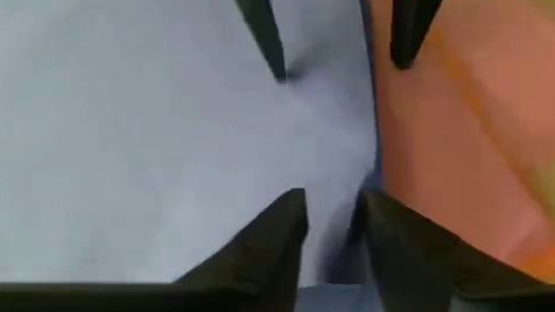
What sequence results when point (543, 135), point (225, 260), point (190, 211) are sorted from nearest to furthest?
point (225, 260) → point (543, 135) → point (190, 211)

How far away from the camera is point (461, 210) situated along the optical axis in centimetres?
13.6

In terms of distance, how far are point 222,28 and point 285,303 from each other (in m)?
0.15

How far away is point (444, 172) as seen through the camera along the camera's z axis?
5.55 inches

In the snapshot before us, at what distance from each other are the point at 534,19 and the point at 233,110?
0.13 metres

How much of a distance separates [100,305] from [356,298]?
12.1 centimetres

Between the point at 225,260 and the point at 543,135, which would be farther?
the point at 543,135

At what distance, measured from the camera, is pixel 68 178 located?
0.671 feet

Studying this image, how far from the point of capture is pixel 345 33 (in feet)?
0.55

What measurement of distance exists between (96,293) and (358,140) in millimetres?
128

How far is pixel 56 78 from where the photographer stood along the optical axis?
0.23 m

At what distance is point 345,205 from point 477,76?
74 mm

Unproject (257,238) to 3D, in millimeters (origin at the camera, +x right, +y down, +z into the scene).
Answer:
(-4, 16, 74)

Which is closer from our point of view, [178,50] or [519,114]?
[519,114]

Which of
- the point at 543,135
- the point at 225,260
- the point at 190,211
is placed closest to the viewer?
the point at 225,260

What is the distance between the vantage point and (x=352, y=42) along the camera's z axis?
166mm

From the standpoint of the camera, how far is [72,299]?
36 mm

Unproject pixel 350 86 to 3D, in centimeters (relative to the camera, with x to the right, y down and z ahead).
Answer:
(3.1, -3.0, 16.0)

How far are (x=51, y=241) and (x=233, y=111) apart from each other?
11.5cm

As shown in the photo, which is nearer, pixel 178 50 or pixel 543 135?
pixel 543 135

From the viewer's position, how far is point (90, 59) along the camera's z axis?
0.730 ft

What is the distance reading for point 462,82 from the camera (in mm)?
147

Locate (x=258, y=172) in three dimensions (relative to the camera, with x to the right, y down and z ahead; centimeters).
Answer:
(-0.8, 0.7, 16.5)
